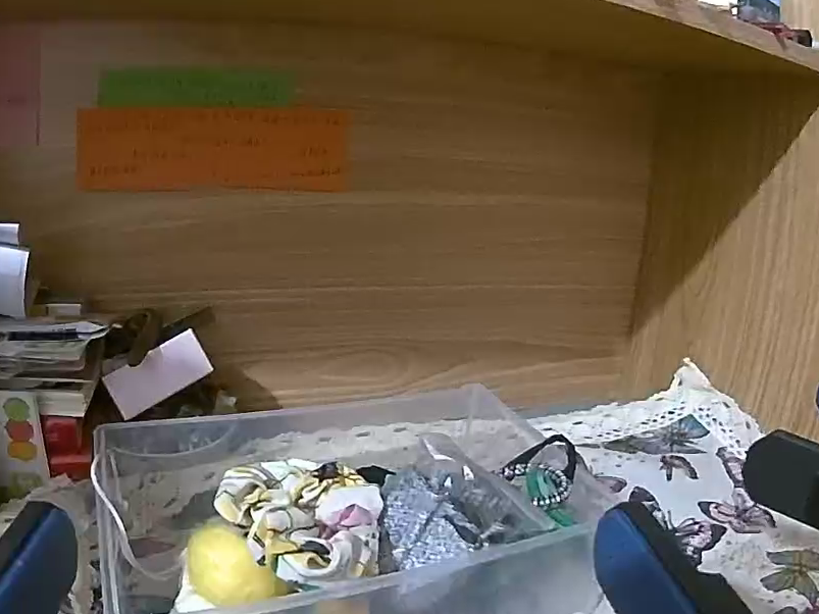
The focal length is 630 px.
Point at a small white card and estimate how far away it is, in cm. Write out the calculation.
Location: (159, 375)
Edge pixels: (113, 399), (202, 349)
Size in the image = √((202 - 113)² + (399 - 349)²) = 102 px
True size ≈ 7.1 cm
Depth = focal length × true size / size in the image = 630 × 7.1 / 102 = 43.9 cm
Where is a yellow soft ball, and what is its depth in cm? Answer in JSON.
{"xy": [225, 564], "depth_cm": 24.7}
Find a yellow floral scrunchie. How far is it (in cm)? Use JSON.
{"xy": [297, 513], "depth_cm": 25.5}
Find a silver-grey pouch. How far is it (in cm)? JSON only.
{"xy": [429, 523], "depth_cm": 27.6}
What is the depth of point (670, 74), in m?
0.51
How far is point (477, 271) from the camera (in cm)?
54.7
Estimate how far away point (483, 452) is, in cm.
42.3
